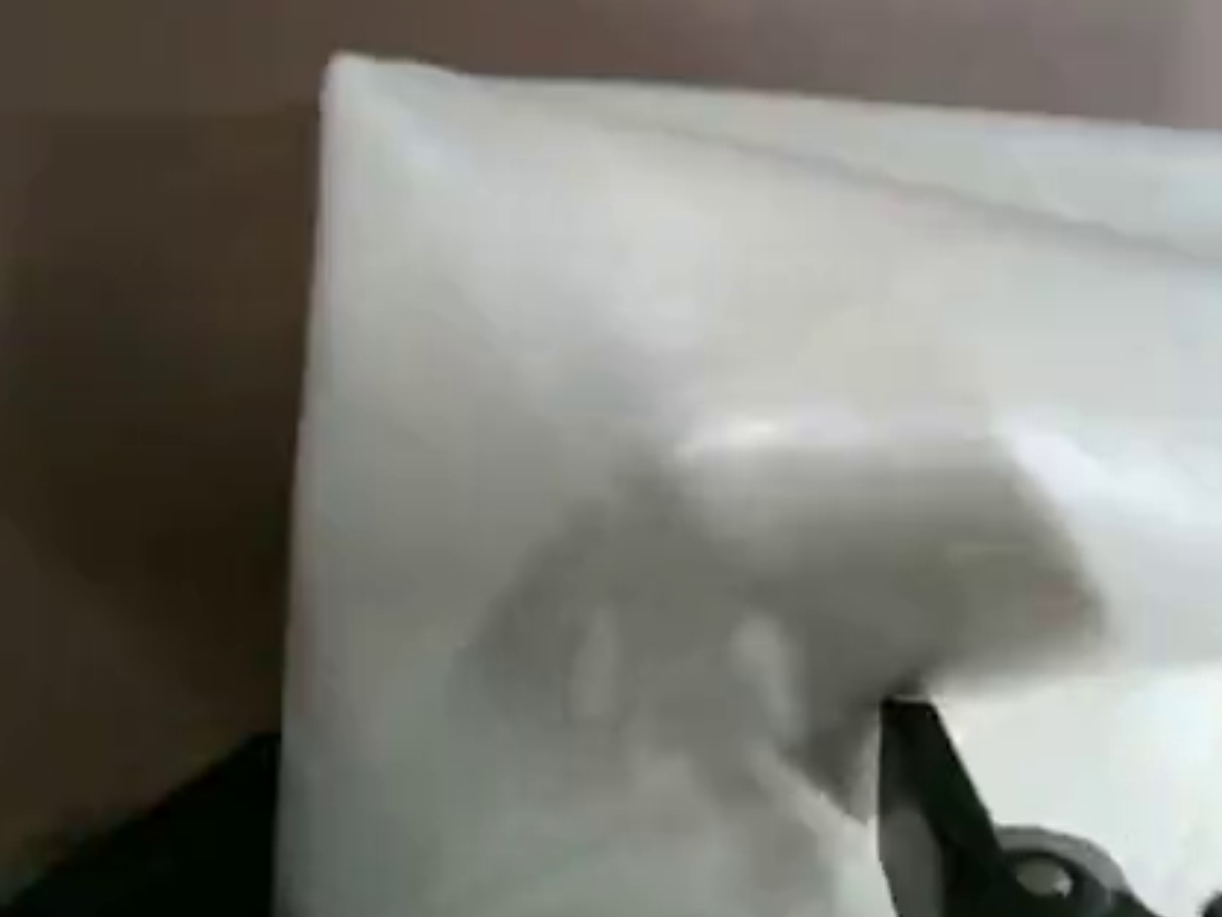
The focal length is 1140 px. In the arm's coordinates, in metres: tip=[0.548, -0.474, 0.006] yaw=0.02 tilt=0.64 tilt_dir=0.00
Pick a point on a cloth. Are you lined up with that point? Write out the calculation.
Cloth: at (892, 405)
Going straight down, the gripper lands at: (601, 730)
Offset right in the picture: about 0.014 m
Offset up in the picture: about 0.050 m
Picture right, in the arm's axes = (cos(yaw), sin(yaw)) = (cos(0.02), sin(0.02)) = (1.000, 0.020)
Picture up, in the arm's axes = (-sin(yaw), cos(yaw)) = (-0.020, 1.000)
Move = offset right * picture right + offset up * picture up = 0.014 * (1.000, 0.020) + 0.050 * (-0.020, 1.000) = (0.013, 0.050) m
Goal = tip + move = (0.548, -0.474) + (0.013, 0.050) = (0.561, -0.424) m
Distance to move = sqrt(0.013^2 + 0.050^2) = 0.052 m
Lined up (within 0.02 m)? 0.052 >= 0.02, so no
